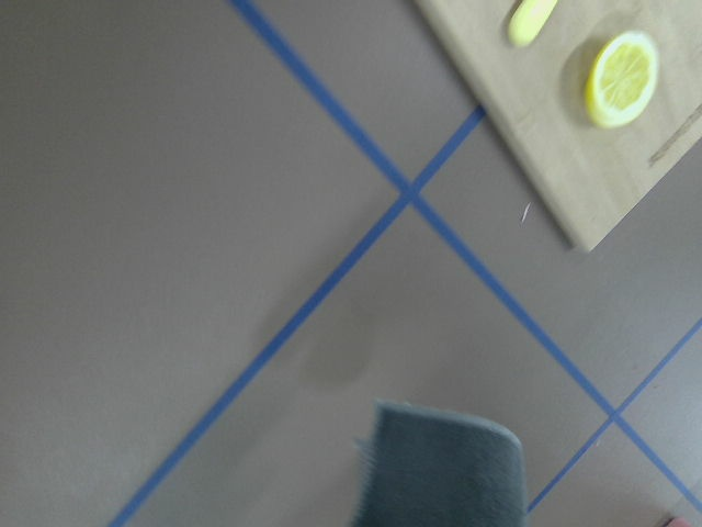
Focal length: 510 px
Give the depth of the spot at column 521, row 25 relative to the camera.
I'd say 340 mm.

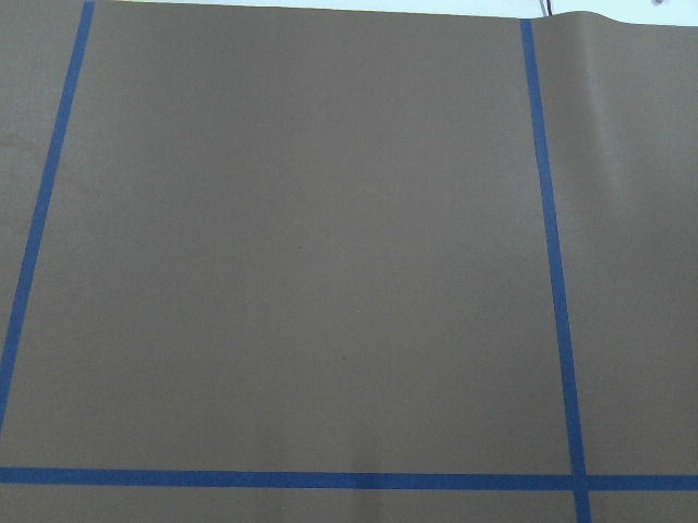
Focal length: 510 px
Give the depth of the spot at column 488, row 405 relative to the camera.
I'd say 360 mm.

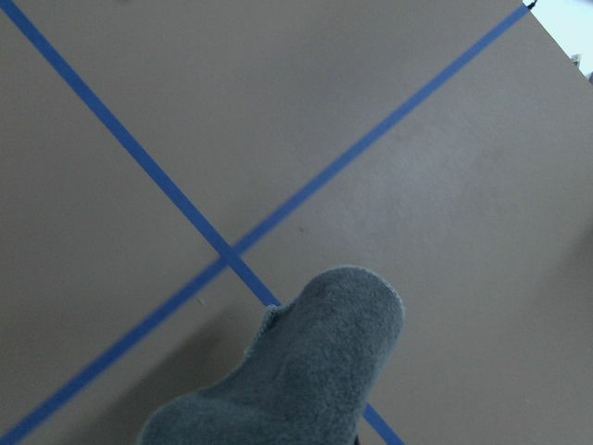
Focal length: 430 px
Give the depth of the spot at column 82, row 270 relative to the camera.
I'd say 298 mm.

